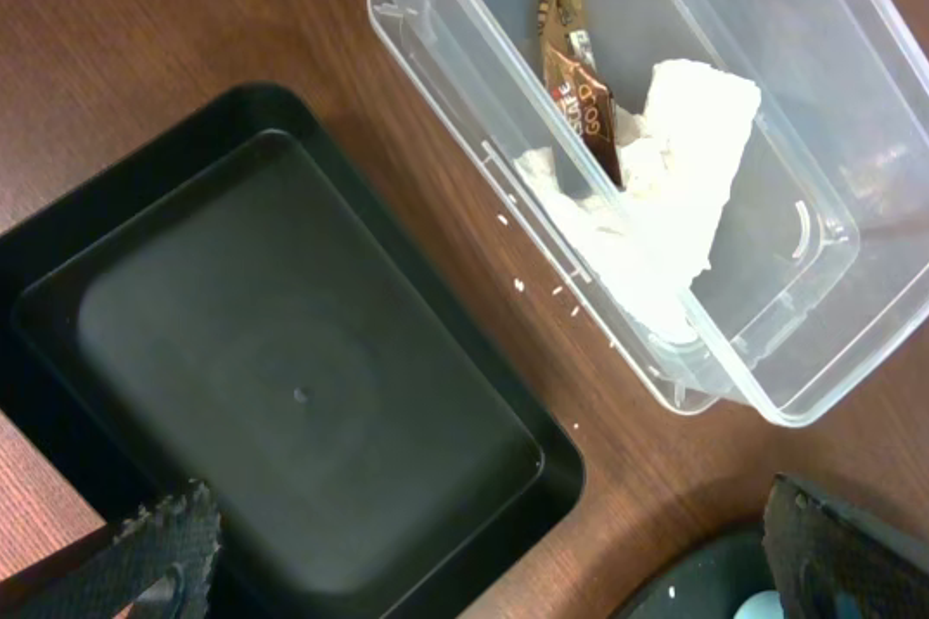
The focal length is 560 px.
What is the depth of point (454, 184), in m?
0.33
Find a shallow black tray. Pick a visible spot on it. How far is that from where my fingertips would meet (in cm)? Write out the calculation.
Where the fingertips would meet: pixel (490, 508), depth ≈ 9.5 cm
Shallow black tray: pixel (211, 331), depth ≈ 29.8 cm
Forward = object depth − fingertip depth = 29.8 − 9.5 = 20.3 cm
Right of the fingertips ≈ -15.0 cm
Down from the fingertips ≈ -2.2 cm
Straight-line distance = √(forward² + right² + down²) = √(20.3² + (-15.0)² + (-2.2)²) = 25.3 cm
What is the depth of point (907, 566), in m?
0.06
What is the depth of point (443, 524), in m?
0.32
